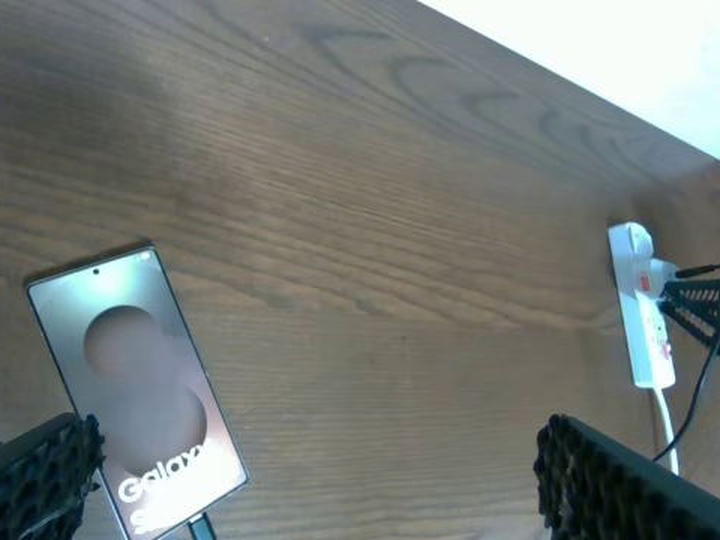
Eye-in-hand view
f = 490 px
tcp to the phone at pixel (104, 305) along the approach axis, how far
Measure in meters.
0.178 meters
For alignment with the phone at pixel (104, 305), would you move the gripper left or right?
Left
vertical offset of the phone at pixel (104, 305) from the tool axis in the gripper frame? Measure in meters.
Down 0.072 meters
